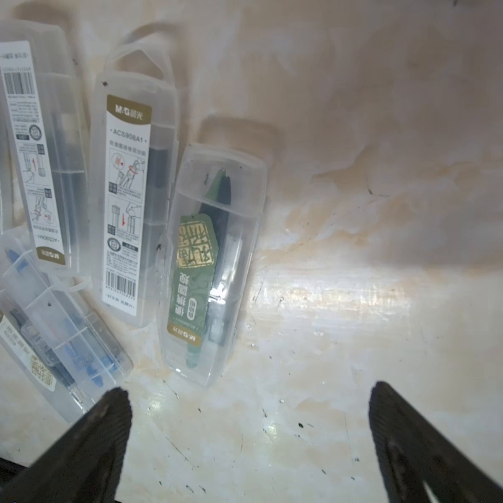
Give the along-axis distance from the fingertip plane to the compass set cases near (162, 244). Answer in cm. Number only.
6.8
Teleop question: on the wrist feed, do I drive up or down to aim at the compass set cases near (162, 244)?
up
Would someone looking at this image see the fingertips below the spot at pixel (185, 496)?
no
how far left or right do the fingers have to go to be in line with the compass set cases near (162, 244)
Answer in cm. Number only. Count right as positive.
-4.7
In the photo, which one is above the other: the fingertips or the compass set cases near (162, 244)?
the compass set cases near (162, 244)
